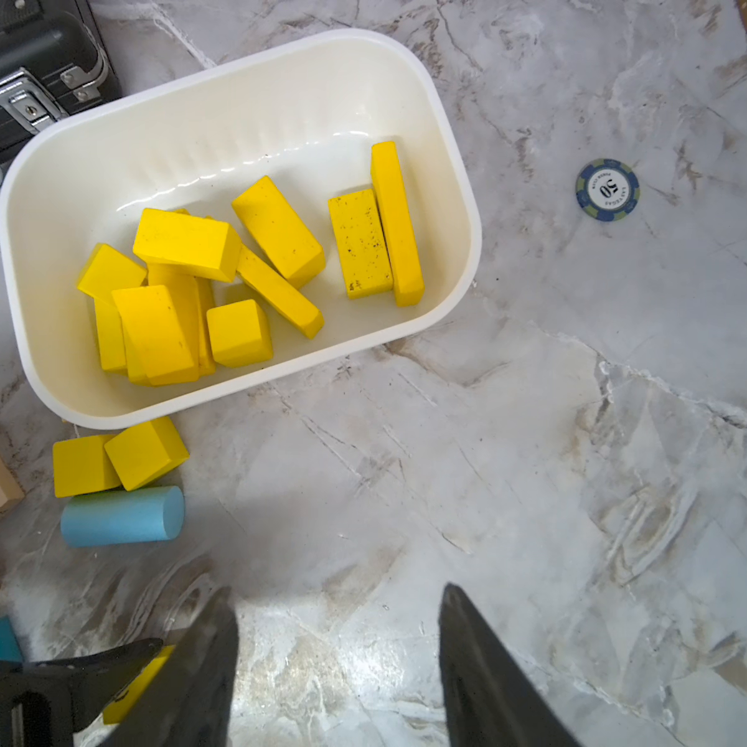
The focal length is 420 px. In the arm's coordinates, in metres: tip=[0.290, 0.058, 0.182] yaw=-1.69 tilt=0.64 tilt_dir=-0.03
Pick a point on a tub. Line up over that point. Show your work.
Tub: pixel (236, 110)
Going straight down, the gripper lands at: (359, 508)
Gap right in the picture ~ -0.073 m
Gap up in the picture ~ 0.220 m
Picture right, in the arm's axes = (cos(yaw), sin(yaw)) = (cos(-1.69), sin(-1.69)) = (-0.119, -0.993)
Picture up, in the arm's axes = (-sin(yaw), cos(yaw)) = (0.993, -0.119)
Move = gap right * picture right + gap up * picture up = -0.073 * (-0.119, -0.993) + 0.220 * (0.993, -0.119) = (0.227, 0.046) m
Target = tip + move = (0.290, 0.058) + (0.227, 0.046) = (0.517, 0.104) m
Distance to move = sqrt(0.227**2 + 0.046**2) = 0.232 m
Lined up to begin with (within 0.02 m)? 0.232 >= 0.02, so no
